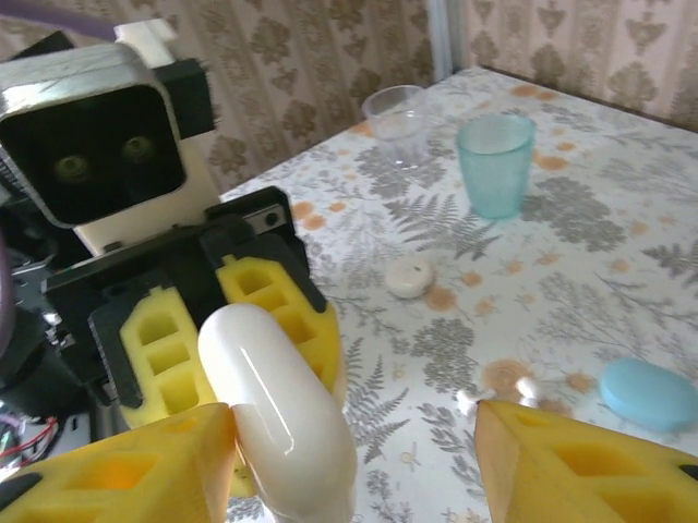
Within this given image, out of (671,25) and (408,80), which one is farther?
(408,80)

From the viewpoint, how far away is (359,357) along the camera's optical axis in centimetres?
40.4

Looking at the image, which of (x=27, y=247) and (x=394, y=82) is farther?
(x=394, y=82)

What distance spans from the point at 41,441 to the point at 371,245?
393 millimetres

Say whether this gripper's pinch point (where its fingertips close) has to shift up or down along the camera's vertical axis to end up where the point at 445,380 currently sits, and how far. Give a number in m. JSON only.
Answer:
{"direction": "down", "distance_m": 0.067}

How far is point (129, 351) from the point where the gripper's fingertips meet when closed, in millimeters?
72

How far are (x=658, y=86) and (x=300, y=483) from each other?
2.154 ft

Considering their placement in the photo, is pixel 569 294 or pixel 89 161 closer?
pixel 89 161

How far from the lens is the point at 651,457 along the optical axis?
0.065 metres

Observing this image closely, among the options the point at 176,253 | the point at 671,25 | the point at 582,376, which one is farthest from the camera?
the point at 671,25

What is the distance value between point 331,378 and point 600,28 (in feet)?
2.140

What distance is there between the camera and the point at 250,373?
0.316ft

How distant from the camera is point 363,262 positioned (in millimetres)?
494

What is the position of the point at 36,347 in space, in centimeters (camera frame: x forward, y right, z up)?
(39.8, -29.9, -8.1)

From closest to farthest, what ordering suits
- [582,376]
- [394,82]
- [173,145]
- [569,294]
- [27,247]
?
[173,145]
[27,247]
[582,376]
[569,294]
[394,82]

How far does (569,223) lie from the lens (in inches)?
17.89

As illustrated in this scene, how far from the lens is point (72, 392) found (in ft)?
1.428

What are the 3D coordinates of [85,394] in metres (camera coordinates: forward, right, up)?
(0.446, -0.282, -0.142)

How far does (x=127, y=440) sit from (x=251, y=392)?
2.6 cm

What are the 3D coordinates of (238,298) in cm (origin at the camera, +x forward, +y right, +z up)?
(13.5, -3.6, -1.2)

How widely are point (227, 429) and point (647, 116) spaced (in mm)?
676

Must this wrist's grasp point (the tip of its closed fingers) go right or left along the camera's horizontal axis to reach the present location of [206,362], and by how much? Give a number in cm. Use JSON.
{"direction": "left", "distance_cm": 3.7}

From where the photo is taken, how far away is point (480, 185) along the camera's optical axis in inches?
17.68

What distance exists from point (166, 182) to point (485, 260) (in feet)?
1.223

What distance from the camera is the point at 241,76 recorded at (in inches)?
26.88

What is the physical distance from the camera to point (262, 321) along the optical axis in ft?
0.356

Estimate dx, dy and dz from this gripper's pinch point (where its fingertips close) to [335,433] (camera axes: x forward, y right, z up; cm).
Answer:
(-0.4, -0.5, -0.1)
